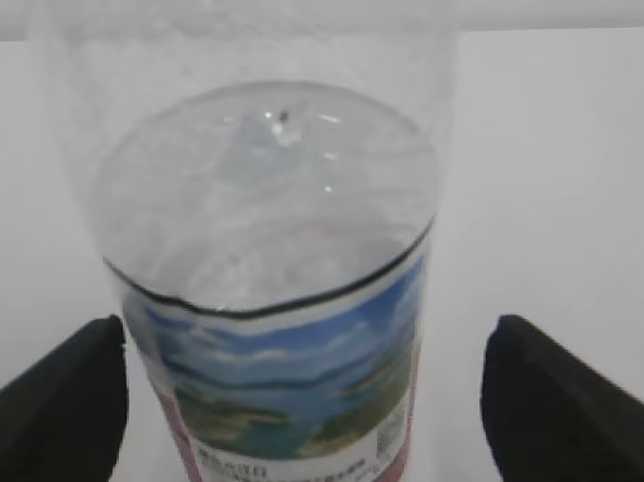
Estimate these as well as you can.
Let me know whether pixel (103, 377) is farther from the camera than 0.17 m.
No.
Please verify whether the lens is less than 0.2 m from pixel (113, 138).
No.
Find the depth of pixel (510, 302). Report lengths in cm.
24.0 cm.
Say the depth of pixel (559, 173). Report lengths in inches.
About 11.5 in from the camera.
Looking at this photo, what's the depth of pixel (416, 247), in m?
Looks like 0.262 m.
